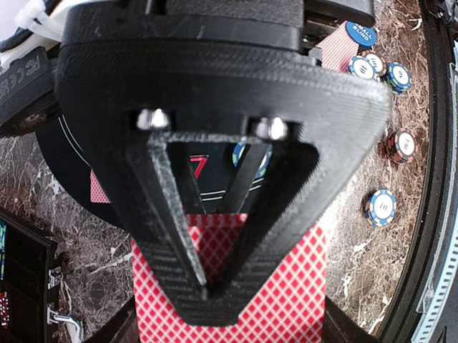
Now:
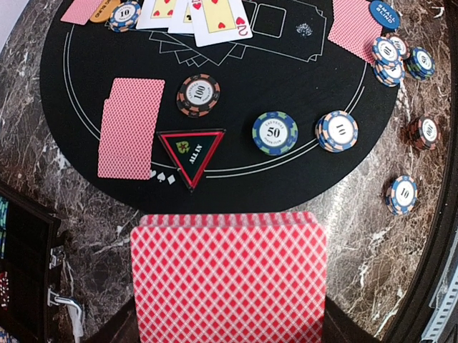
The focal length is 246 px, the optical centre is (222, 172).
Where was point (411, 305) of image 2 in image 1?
[397, 311]
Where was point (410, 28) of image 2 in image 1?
[387, 44]
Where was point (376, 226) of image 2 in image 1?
[357, 239]
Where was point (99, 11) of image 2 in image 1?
hidden
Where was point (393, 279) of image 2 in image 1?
[377, 288]
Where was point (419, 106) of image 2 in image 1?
[397, 120]
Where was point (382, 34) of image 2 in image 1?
[358, 53]
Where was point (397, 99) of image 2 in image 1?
hidden
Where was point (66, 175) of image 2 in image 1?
[61, 200]
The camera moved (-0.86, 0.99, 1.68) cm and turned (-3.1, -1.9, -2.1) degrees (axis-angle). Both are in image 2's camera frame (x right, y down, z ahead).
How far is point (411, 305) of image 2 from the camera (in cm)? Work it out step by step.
Same point in image 1: (397, 311)
Lens distortion: too large to triangulate
Depth ≈ 22.3 cm
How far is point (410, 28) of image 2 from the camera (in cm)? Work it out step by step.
Same point in image 1: (387, 44)
Lens distortion: too large to triangulate
Depth ≈ 23.5 cm
